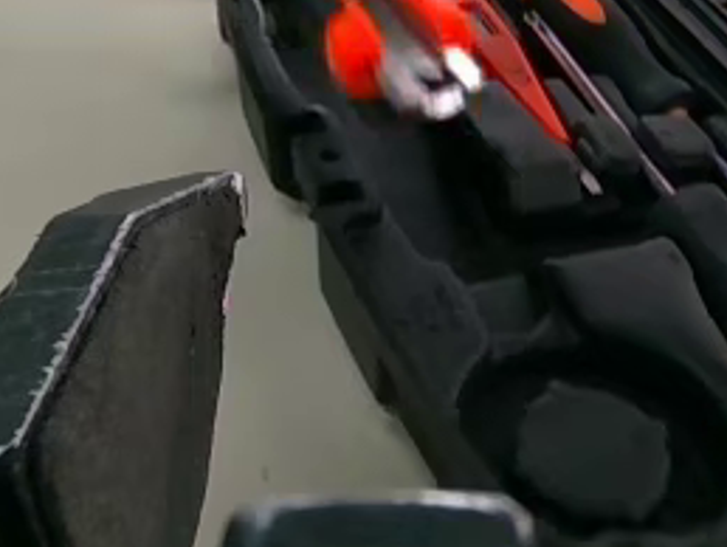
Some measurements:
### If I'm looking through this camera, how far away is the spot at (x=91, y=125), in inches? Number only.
12.0

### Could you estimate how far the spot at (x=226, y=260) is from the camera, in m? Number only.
0.102

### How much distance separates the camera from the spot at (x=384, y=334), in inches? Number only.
9.0

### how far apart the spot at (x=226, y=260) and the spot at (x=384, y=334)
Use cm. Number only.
12.9

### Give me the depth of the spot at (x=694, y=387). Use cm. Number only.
23.0

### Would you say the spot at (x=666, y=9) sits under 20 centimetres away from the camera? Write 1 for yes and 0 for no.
0

